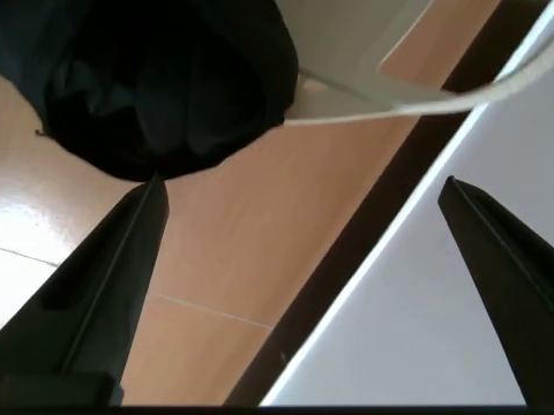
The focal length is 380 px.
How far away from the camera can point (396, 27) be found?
280 millimetres

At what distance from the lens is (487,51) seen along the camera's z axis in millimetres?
609

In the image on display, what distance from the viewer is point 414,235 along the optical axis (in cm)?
61.7

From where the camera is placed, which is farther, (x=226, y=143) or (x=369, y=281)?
(x=369, y=281)

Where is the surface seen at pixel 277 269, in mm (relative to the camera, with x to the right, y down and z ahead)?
(2, 113, 686)

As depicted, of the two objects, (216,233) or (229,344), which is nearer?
(216,233)

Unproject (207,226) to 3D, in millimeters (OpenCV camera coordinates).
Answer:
(-113, 31, 611)

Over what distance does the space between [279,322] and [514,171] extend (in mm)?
479

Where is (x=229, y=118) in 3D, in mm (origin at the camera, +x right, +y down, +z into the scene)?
(-27, -51, 213)

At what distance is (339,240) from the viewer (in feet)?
2.292

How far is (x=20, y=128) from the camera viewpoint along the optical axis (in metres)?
0.478

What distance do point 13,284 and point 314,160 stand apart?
0.500 metres

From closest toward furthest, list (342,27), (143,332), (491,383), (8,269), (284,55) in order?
(284,55), (342,27), (491,383), (8,269), (143,332)

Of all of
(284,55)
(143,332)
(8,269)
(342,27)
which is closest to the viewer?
(284,55)

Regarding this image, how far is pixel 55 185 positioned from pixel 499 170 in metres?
0.630

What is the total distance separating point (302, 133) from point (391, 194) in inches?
8.11

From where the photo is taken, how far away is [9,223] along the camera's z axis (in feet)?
1.699

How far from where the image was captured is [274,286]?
0.698 m

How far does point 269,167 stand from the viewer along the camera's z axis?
1.982ft

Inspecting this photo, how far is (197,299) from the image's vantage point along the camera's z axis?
65.9 centimetres

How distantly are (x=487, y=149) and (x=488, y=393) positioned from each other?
34.2 centimetres

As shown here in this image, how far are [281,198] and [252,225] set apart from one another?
6.6cm
